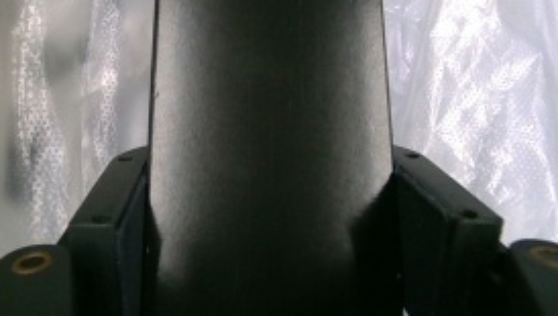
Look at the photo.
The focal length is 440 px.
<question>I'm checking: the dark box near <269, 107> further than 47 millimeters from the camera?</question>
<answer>yes</answer>
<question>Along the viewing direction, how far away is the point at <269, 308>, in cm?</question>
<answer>Close to 8.2 centimeters.</answer>
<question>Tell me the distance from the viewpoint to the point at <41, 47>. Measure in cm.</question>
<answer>About 11.5 centimeters.</answer>
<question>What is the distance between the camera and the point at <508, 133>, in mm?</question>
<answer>Depth: 151 millimeters.</answer>
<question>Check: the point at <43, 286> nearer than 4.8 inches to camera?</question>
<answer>yes</answer>
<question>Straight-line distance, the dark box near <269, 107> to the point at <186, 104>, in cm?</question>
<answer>Estimated: 1.7 centimeters.</answer>
